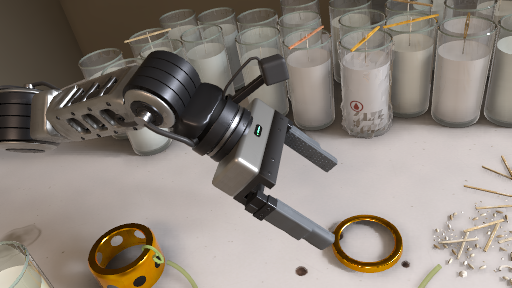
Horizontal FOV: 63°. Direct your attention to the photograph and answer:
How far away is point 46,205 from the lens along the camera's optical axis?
704 millimetres

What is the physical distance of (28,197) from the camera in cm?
73.0

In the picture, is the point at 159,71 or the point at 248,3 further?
the point at 248,3

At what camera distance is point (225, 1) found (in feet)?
6.84

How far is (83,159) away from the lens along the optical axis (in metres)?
0.80

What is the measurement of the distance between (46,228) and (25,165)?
0.706ft

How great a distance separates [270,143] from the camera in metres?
0.43

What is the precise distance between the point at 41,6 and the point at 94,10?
25.3 centimetres

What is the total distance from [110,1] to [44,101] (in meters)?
1.86

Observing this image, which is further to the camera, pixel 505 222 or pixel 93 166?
pixel 93 166

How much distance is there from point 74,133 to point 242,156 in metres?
0.25

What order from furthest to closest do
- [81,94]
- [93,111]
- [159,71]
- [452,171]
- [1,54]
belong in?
[1,54]
[452,171]
[81,94]
[93,111]
[159,71]

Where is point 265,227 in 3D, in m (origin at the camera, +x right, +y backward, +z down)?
(0.013, -0.586, 0.116)

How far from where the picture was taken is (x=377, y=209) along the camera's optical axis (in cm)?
57.9

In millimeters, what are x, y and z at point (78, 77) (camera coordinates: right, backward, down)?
(-1003, -2376, -376)

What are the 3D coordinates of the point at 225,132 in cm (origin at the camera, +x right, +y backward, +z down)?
(-3.0, -41.0, -1.1)

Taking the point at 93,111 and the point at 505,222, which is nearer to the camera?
the point at 93,111

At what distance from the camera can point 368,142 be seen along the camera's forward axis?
699 millimetres

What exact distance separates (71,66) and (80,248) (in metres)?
1.96

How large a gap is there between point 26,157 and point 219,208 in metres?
0.46

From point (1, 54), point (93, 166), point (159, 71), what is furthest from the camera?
point (1, 54)

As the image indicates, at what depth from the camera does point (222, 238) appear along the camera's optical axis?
58.2 cm

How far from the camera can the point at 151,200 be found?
671mm
